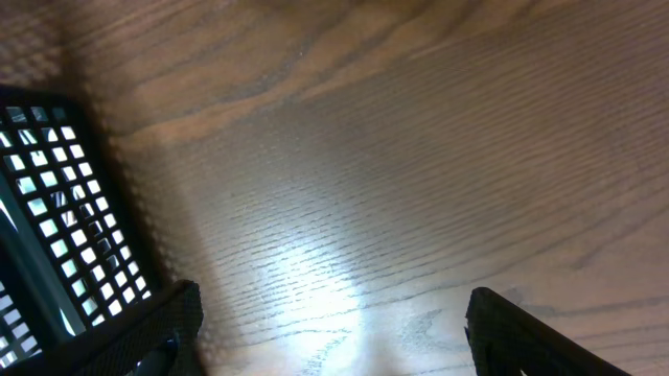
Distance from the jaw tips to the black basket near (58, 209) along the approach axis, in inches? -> Close to 4 in.
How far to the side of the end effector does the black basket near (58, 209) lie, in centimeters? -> My estimate is 15 cm to the left.
